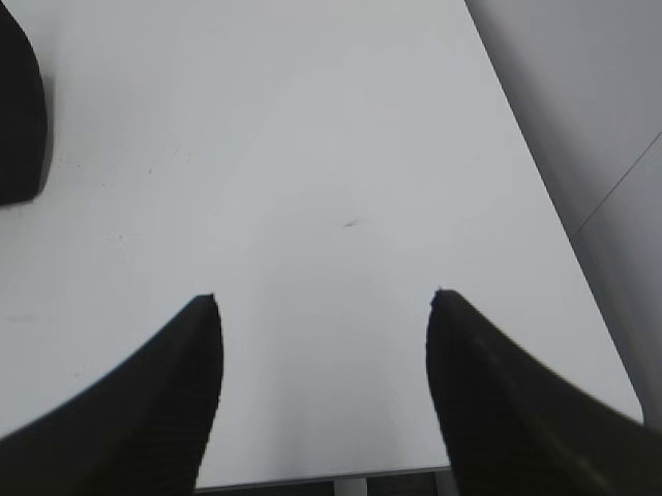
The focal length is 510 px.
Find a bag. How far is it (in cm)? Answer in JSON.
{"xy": [16, 114], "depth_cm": 38.1}
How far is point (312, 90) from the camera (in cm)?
48.4
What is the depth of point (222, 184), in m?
0.418
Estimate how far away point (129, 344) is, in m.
0.340
